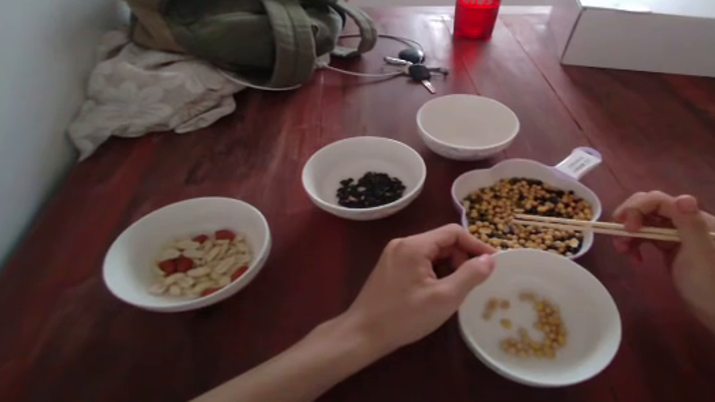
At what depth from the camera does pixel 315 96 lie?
59.7 cm

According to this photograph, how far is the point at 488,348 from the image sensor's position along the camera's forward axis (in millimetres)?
365

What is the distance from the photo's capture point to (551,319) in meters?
0.373

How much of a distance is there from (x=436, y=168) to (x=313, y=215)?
159 millimetres

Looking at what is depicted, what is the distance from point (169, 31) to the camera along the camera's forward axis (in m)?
0.535

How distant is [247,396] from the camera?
31.0 cm

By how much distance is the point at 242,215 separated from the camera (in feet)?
1.452

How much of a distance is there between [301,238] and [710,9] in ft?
2.317

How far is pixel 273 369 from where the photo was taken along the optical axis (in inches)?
12.82

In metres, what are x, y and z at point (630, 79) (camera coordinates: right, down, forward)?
(0.431, -0.247, 0.595)

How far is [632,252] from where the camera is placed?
368 millimetres

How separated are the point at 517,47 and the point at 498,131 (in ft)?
1.122

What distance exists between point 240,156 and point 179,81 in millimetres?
145

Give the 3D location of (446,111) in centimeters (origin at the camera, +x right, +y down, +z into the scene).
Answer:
(10.2, -13.6, 47.7)

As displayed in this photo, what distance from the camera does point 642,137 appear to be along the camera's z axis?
507 millimetres

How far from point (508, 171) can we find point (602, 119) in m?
0.211

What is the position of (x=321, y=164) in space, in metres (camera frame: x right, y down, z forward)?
(-0.035, -0.050, 0.442)
